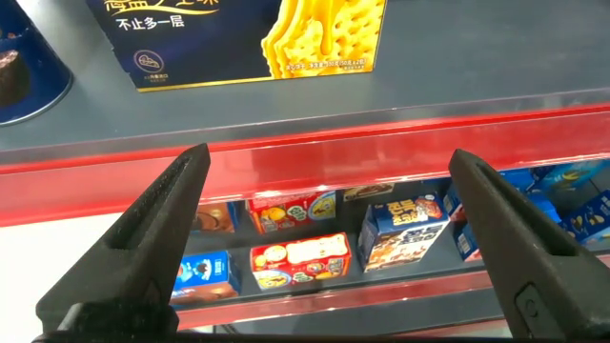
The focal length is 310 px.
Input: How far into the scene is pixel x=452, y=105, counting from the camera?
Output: 19.2 cm.
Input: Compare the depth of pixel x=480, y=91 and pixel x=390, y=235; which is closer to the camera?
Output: Pixel x=480, y=91.
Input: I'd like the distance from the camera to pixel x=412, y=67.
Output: 21.9 cm.
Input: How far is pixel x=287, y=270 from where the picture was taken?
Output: 46.8 cm.
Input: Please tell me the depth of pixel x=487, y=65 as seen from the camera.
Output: 22.2 cm.
